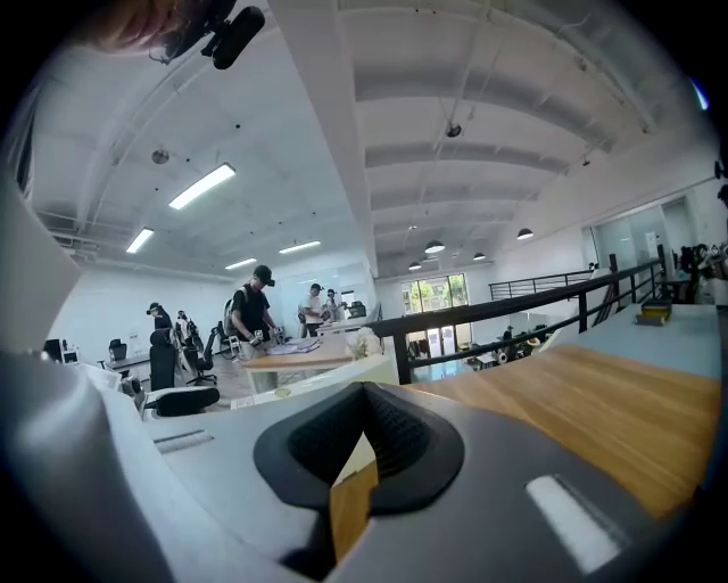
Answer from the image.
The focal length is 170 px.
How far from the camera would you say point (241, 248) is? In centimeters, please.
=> 505.8 cm
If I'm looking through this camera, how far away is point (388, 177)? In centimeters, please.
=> 319.3 cm
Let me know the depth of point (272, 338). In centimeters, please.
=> 186.5 cm
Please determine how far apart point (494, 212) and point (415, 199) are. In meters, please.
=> 3.169 m
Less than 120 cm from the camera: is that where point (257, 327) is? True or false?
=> False
